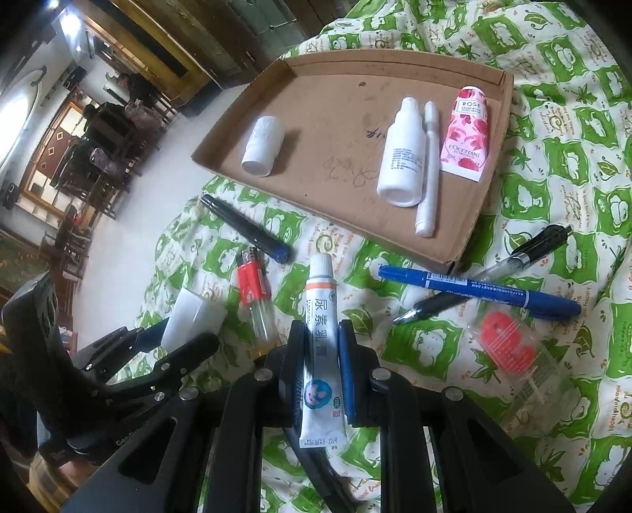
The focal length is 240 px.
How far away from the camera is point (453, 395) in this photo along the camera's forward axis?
0.062 metres

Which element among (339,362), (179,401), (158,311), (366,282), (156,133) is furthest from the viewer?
(156,133)

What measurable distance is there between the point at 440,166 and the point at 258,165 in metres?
0.157

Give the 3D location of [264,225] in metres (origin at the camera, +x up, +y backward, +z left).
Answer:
(0.036, -0.206, 0.046)

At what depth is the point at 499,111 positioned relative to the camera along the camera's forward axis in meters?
0.140

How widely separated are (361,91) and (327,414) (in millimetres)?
283

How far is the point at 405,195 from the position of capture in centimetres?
14.0

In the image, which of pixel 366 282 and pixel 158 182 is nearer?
pixel 366 282

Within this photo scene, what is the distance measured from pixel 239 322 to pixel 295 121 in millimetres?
218

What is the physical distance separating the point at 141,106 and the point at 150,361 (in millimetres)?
3269

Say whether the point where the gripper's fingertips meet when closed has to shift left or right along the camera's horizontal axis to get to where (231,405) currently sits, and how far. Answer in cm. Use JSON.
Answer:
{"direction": "left", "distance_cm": 2.6}

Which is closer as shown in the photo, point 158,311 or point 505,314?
point 505,314

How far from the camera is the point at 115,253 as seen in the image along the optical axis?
1809 millimetres

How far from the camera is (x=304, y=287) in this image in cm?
17.2

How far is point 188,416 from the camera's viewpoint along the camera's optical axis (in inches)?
2.15

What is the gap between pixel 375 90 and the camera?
0.668 ft

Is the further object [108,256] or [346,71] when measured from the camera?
[108,256]

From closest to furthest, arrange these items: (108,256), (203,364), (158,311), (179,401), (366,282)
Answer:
(179,401), (366,282), (203,364), (158,311), (108,256)

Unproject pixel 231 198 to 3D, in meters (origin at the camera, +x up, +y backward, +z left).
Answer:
(0.073, -0.240, 0.091)

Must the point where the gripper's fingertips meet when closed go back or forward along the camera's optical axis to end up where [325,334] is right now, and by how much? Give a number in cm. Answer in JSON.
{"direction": "back", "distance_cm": 2.2}

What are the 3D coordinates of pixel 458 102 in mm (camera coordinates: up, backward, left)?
(139, -145, -119)

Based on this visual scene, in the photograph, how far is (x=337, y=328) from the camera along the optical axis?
0.112 metres

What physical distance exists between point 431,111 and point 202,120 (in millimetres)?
2326

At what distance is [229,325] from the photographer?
0.621 feet

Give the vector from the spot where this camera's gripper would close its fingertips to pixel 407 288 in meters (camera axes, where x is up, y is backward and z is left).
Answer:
(0.023, -0.015, -0.055)

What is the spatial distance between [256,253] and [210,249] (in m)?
0.062

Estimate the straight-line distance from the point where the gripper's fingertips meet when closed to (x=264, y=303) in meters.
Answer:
0.067
